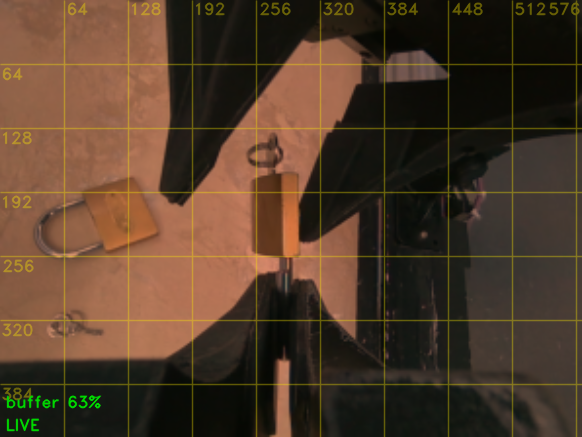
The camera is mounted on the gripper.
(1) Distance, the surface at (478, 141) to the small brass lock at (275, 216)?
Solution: 7.7 cm
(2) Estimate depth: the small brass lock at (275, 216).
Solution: 14.2 cm
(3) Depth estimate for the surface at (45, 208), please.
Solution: 38.4 cm
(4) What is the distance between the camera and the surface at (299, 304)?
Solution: 10.9 cm
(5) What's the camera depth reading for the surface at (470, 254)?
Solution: 51.5 cm
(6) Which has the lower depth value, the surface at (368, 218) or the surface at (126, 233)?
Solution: the surface at (126, 233)
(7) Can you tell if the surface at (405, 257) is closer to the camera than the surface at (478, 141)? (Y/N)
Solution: N
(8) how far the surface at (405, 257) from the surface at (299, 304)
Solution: 40.0 cm
